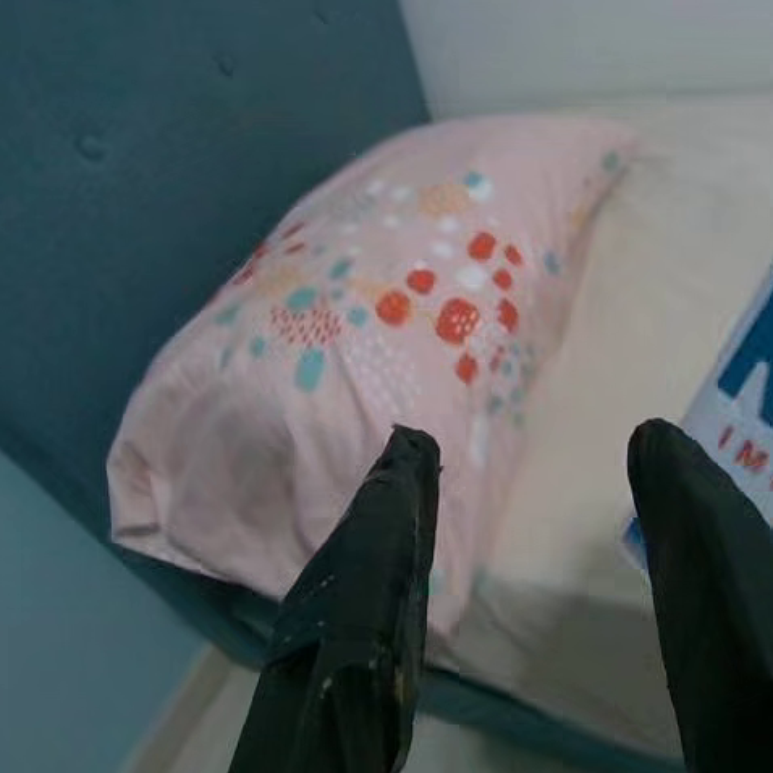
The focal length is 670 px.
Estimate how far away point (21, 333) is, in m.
0.573
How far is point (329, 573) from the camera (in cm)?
7.2
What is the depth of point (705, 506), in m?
0.081
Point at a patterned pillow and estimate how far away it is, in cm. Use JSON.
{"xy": [406, 298], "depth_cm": 55.0}
